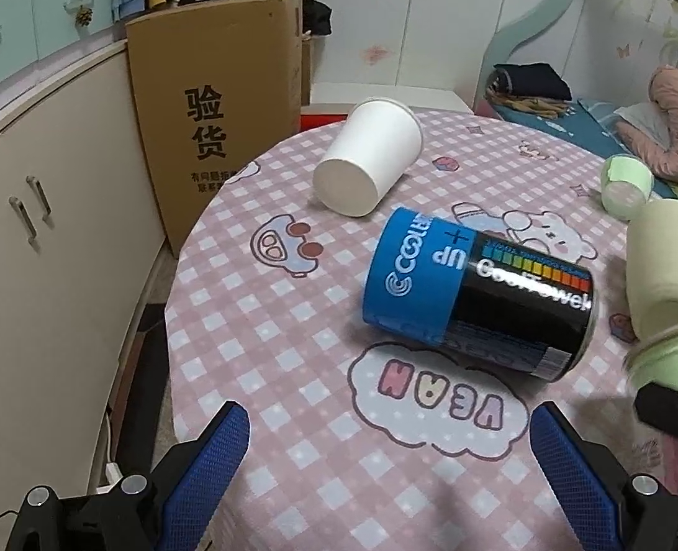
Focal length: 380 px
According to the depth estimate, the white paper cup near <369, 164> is 10.1 inches from the camera.
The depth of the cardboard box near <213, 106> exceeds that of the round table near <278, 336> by 27.5 inches.
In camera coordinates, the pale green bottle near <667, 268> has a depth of 6.8 inches.
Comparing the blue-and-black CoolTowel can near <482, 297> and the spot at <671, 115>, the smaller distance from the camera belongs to the blue-and-black CoolTowel can near <482, 297>.
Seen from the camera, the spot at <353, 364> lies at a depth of 7.8 inches.
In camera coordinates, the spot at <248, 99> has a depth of 35.5 inches.
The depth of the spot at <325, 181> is 10.8 inches.
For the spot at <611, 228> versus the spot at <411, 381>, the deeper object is the spot at <611, 228>.
